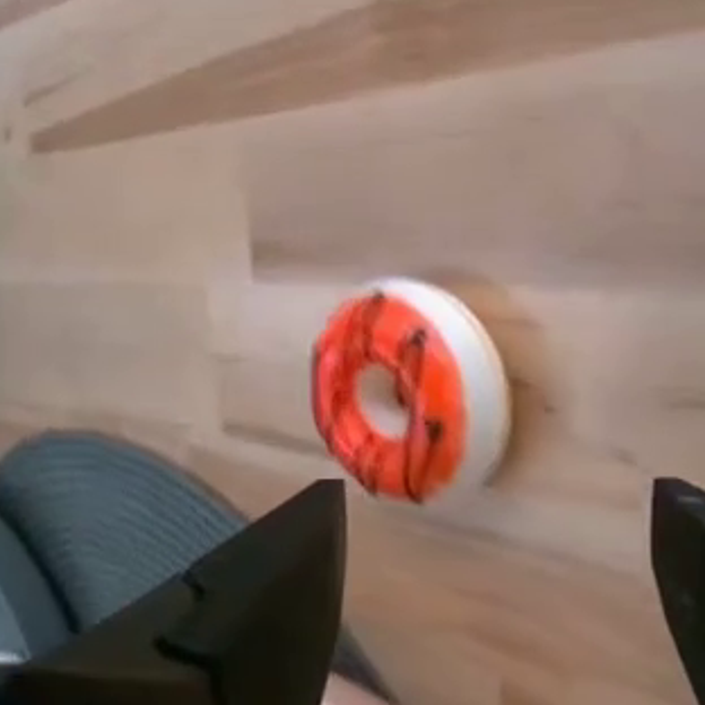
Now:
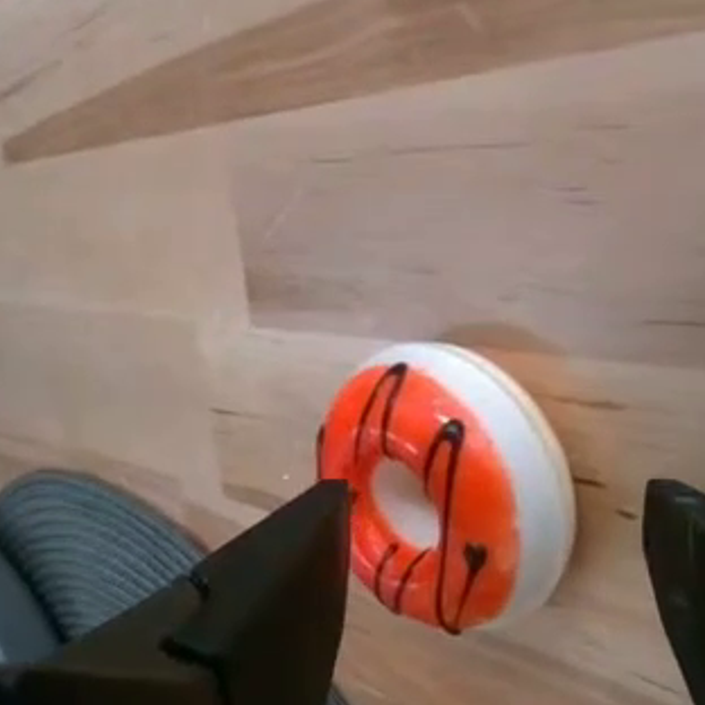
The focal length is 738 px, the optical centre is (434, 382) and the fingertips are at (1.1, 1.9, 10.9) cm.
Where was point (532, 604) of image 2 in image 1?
[482, 476]
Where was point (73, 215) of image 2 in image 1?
[93, 201]
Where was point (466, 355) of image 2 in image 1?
[432, 287]
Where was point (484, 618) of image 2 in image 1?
[442, 483]
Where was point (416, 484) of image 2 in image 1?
[390, 382]
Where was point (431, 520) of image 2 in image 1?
[400, 415]
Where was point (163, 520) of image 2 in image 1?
[167, 465]
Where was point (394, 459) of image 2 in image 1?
[373, 362]
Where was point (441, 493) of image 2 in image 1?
[413, 389]
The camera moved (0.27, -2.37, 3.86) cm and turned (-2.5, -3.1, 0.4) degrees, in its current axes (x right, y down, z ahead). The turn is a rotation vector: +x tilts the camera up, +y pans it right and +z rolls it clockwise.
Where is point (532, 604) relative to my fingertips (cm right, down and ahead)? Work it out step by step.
In image 1: (482, 476)
Lens distortion: small
With the camera's turn undone = (482, 476) rotated by (2.5, 3.1, -0.4) degrees = (523, 443)
Parallax in y = 443 - 604 = -161 px
Pixels from centre = 443 - 382 = 61 px
Depth = (focal length * move down - pixels from centre * move ahead) / parallax = (738 * (-2.37) - 61 * 3.86) / (-161) = (-1749.06 - 235.46) / (-161) = -1984.52 / (-161) = 12.3 cm
Right of the camera = (x - centre x) * depth / focal length = (532 - 434) * 12.3 / 738 = 1.6 cm
Down from the camera = (y - centre y) * depth / focal length = (604 - 382) * 12.3 / 738 = 3.7 cm
From the fingertips = (right, down, depth) - fingertips = (1.6, 3.7, 12.3) - (1.1, 1.9, 10.9) = (0.5, 1.8, 1.4) cm
Between the fingers? no
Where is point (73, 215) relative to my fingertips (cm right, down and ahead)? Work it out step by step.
In image 1: (93, 201)
Lens distortion: small
With the camera's turn undone = (93, 201) rotated by (2.5, 3.1, -0.4) degrees = (135, 173)
Parallax in x = 135 - 73 = 62 px
Pixels from centre = 135 - 434 = -299 px
Depth = (focal length * move right - pixels from centre * move ahead) / parallax = (738 * 0.27 - (-299) * 3.86) / 62 = (199.26 - (-1154.14)) / 62 = 1353.4 / 62 = 21.8 cm
Right of the camera ~ -10.8 cm
Down from the camera ~ -5.0 cm
From the fingertips = (right, down, depth) - fingertips = (-10.8, -5.0, 21.8) - (1.1, 1.9, 10.9) = (-11.9, -6.9, 10.9) cm
Between the fingers? no
